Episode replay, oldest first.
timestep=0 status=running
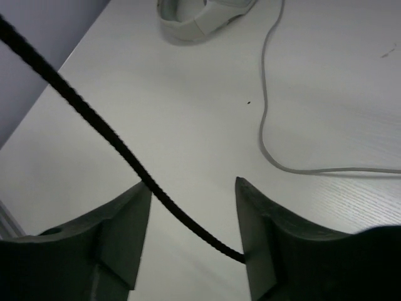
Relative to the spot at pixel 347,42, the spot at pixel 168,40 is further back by 15.2 cm.
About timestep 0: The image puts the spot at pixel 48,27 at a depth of 62.1 cm.
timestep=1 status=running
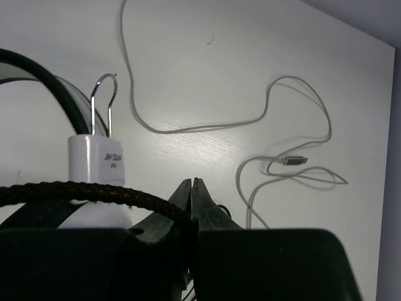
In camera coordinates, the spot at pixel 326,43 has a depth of 55.1 cm.
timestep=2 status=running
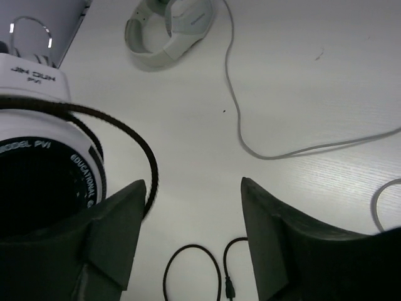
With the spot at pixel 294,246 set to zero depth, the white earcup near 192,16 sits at 40.1 cm.
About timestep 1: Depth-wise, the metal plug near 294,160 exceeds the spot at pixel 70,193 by 39.8 cm.
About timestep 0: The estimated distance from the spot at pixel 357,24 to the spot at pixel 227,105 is 21.8 cm.
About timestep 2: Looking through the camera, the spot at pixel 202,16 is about 48.2 cm away.
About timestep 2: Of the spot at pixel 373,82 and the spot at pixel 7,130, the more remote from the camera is the spot at pixel 373,82.
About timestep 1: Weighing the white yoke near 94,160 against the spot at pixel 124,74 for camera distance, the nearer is the white yoke near 94,160.
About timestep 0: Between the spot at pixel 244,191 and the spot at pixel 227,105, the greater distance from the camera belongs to the spot at pixel 227,105.
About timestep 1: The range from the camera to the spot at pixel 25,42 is 37.8 cm.
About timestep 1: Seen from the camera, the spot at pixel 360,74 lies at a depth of 56.5 cm.
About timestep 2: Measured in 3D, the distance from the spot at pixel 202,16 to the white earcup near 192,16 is 2.5 cm.
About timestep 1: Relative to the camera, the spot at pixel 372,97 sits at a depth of 56.3 cm.
